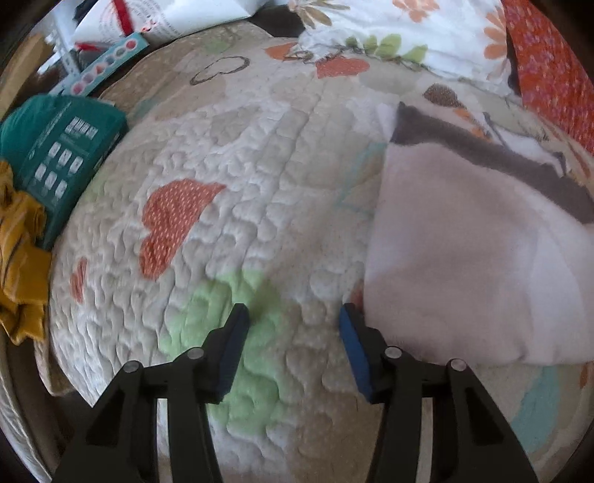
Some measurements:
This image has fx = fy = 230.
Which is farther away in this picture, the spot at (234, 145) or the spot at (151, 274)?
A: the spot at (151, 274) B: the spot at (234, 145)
B
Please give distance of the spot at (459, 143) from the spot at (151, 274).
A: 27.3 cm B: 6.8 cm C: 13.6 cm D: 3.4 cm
A
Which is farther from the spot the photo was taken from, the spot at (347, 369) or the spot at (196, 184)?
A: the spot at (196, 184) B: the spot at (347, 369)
A
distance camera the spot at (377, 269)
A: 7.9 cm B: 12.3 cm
B
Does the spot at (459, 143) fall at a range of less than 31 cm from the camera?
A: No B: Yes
B
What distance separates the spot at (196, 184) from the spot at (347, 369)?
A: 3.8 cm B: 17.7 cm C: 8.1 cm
B
